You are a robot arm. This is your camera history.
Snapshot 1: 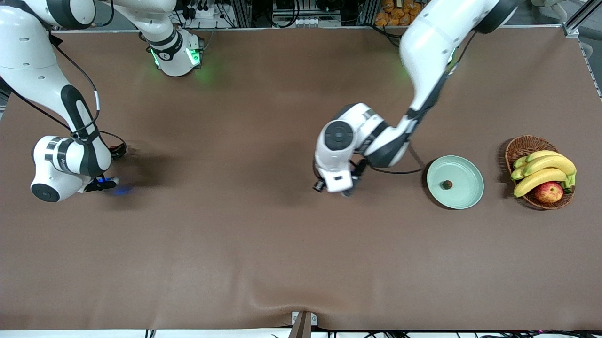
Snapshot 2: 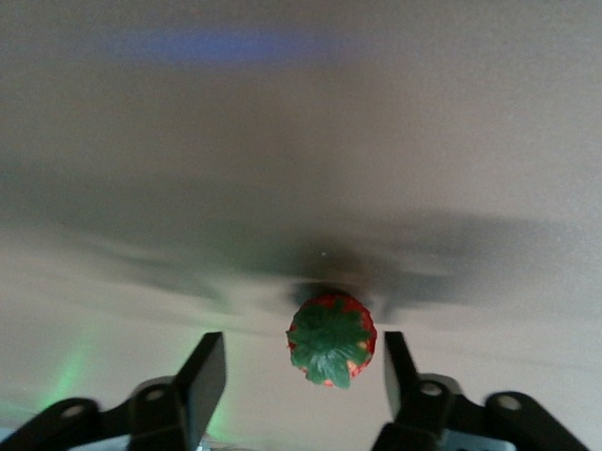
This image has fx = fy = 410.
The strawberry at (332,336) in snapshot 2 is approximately 0.030 m in width.
